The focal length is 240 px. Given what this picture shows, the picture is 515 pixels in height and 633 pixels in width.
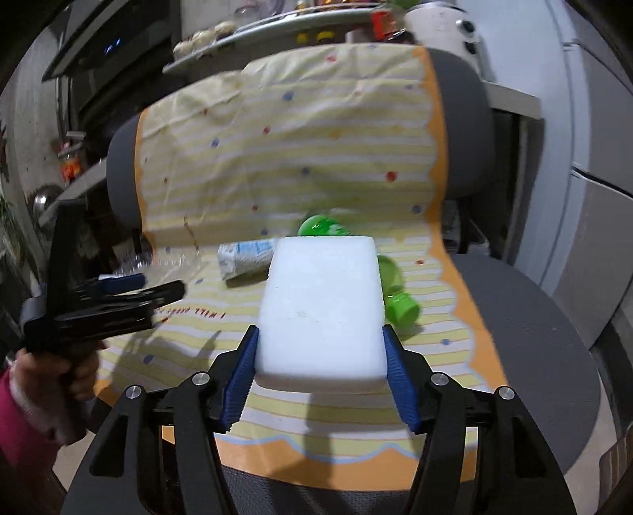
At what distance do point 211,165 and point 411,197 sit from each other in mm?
324

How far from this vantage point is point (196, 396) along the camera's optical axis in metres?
0.063

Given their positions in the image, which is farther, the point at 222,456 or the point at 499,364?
the point at 499,364

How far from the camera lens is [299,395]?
0.180 metres

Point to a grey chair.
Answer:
[526, 329]

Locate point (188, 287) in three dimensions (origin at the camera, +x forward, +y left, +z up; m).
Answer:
(0.342, 0.202, -0.026)

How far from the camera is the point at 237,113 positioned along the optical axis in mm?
307

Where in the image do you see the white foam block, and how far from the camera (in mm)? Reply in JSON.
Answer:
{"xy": [323, 301], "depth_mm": 121}

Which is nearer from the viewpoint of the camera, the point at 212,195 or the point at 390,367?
the point at 390,367

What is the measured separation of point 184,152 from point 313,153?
0.789 feet

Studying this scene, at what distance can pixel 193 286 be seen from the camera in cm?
34.1

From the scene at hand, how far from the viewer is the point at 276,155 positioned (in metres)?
0.322

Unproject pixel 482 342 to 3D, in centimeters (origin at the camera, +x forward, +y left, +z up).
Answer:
(19.1, -15.9, -7.0)

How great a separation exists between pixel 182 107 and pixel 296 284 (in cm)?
44.9

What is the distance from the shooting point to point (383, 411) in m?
0.161

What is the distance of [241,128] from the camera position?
31.4 cm

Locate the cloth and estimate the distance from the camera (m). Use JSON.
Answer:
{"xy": [277, 178], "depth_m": 0.339}

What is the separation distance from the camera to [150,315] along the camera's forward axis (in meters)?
0.149

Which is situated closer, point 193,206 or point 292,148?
point 292,148

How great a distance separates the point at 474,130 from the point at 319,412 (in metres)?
0.414
